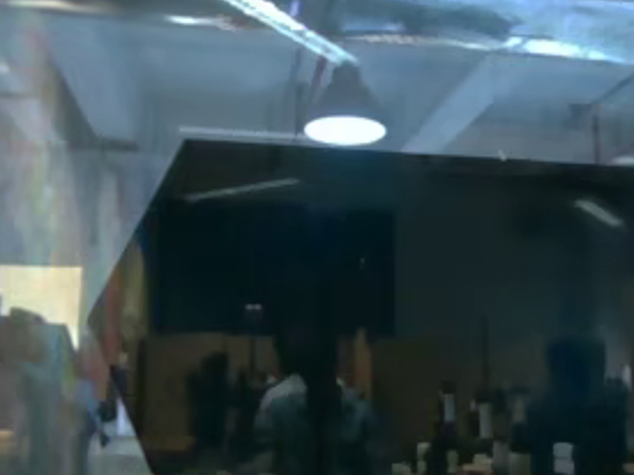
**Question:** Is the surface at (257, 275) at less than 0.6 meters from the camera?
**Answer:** no

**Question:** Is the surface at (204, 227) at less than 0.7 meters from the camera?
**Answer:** no

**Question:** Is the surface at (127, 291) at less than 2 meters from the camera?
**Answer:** yes

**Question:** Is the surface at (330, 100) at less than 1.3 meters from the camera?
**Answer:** yes

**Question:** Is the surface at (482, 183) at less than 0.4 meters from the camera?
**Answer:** no

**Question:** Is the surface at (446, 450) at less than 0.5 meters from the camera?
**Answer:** no

